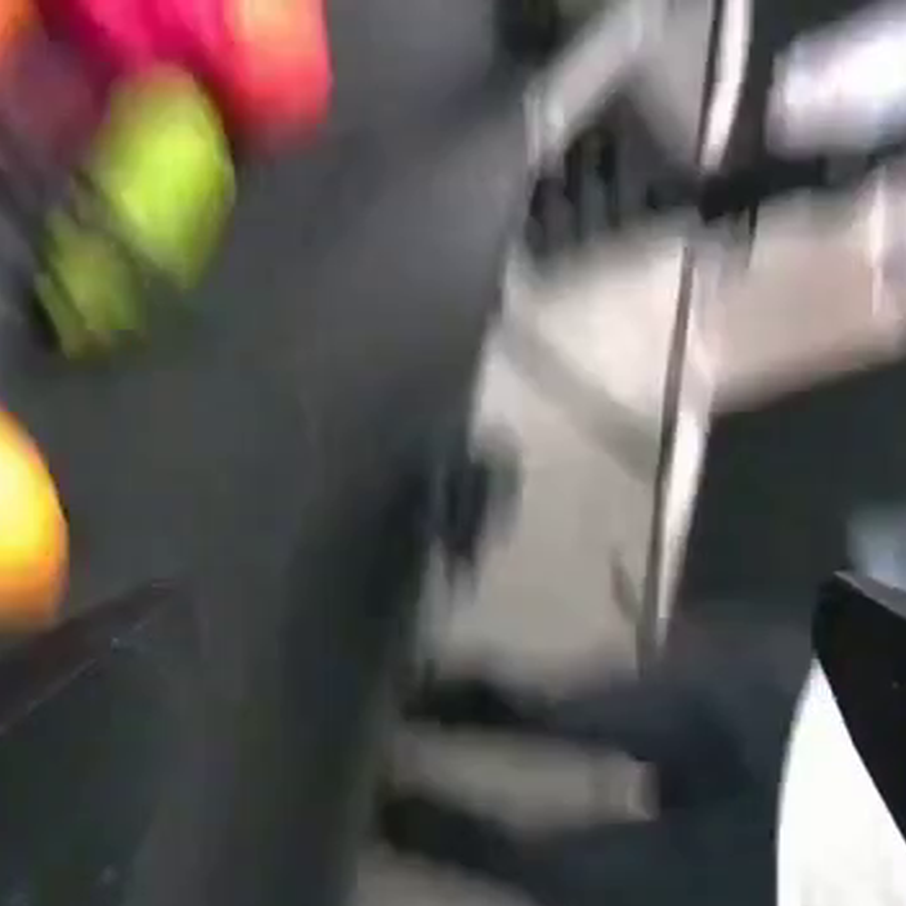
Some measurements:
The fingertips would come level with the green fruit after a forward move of 0.277 meters.
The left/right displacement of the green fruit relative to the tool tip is 0.143 meters left.
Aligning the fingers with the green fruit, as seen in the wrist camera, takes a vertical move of 0.034 meters up.
